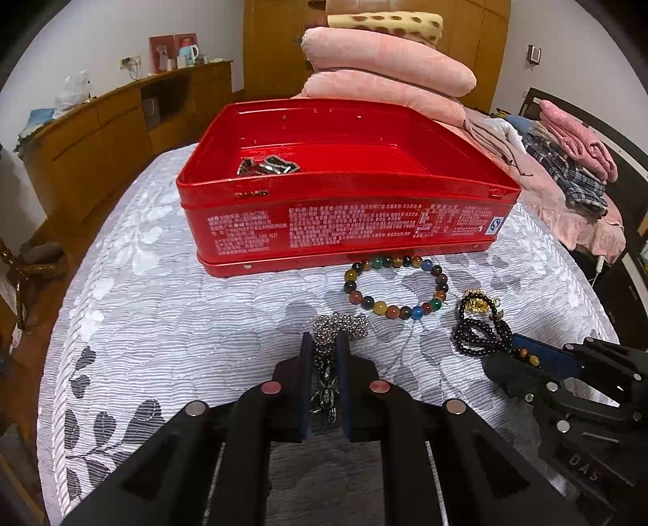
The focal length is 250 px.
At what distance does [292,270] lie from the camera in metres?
0.161

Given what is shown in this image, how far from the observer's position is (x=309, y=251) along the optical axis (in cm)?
15.1

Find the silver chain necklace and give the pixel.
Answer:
[337, 326]

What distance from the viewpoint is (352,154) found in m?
0.293

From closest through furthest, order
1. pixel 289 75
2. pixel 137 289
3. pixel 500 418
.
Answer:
pixel 500 418 → pixel 137 289 → pixel 289 75

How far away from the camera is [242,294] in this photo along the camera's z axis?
14.5 cm

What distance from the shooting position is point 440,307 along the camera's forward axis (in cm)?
14.6

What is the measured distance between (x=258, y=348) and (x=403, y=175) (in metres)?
0.119

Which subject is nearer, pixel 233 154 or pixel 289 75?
pixel 233 154

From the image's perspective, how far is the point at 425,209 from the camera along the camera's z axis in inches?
5.58

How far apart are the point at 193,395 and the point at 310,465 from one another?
6.6cm

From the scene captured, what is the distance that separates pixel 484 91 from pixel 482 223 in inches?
141.35

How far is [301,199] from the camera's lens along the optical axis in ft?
0.397

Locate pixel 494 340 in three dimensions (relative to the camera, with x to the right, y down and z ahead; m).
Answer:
(0.110, 0.042, 0.130)

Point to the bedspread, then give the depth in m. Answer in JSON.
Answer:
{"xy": [162, 323], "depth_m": 0.126}

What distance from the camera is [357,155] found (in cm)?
29.2

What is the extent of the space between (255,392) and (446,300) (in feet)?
0.439

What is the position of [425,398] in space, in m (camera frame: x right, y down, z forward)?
(0.052, 0.064, 0.111)

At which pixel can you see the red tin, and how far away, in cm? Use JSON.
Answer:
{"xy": [344, 226], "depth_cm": 14.1}

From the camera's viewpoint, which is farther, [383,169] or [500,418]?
[383,169]
